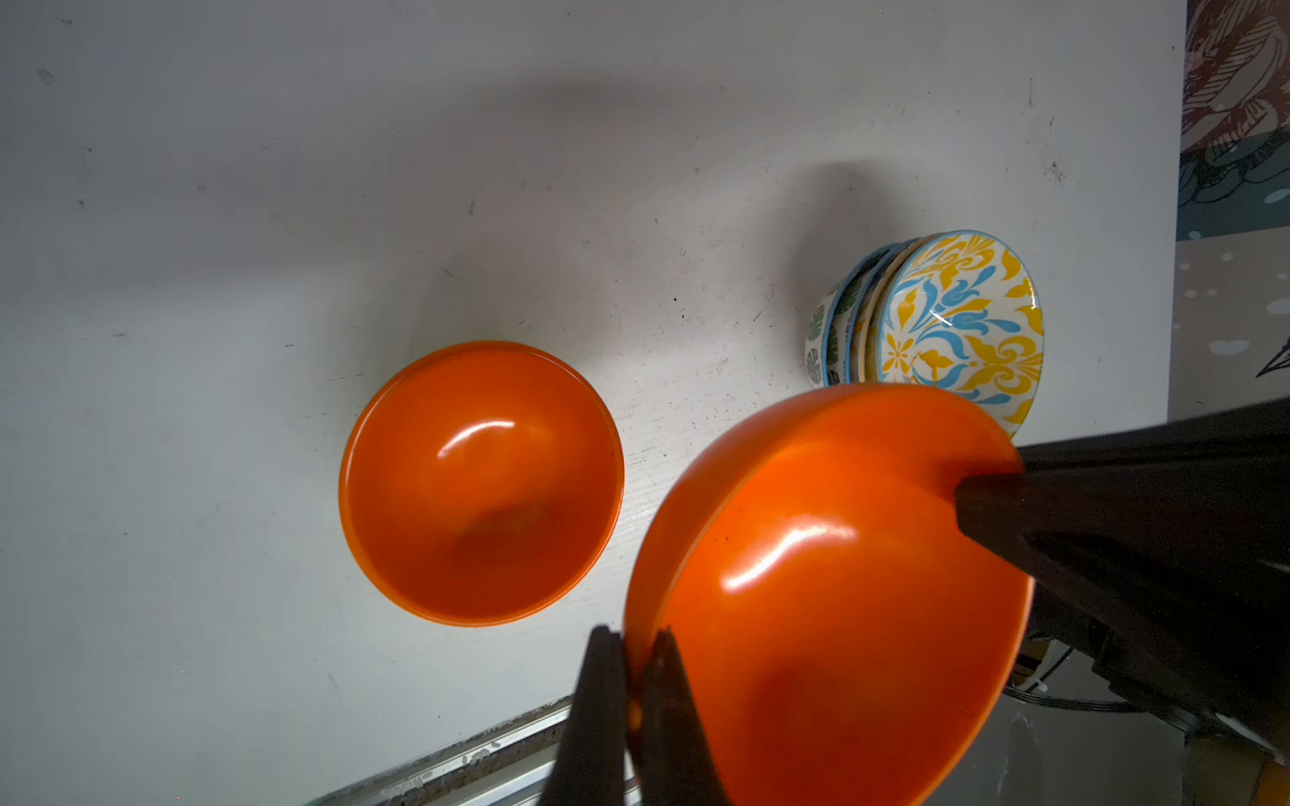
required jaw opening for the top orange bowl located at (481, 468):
111 millimetres
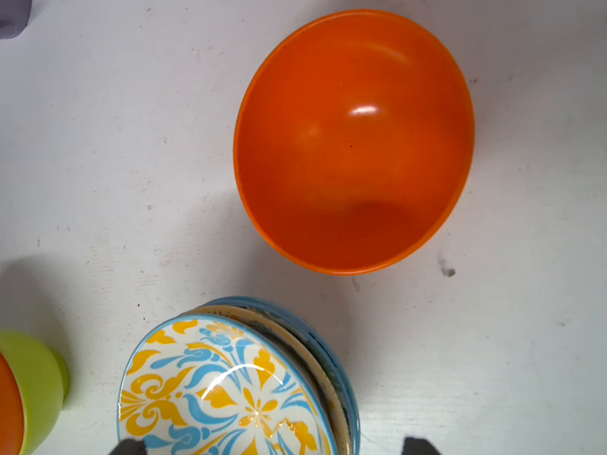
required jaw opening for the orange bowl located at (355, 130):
111 millimetres
